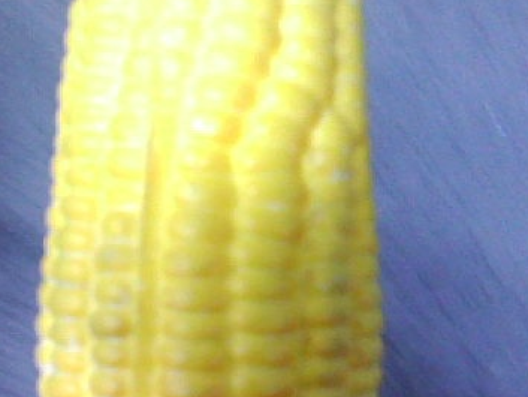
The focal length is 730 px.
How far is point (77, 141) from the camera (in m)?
0.087
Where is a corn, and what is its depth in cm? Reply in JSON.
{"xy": [211, 321], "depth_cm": 8.0}
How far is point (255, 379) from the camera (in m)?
0.081
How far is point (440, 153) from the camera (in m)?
0.292
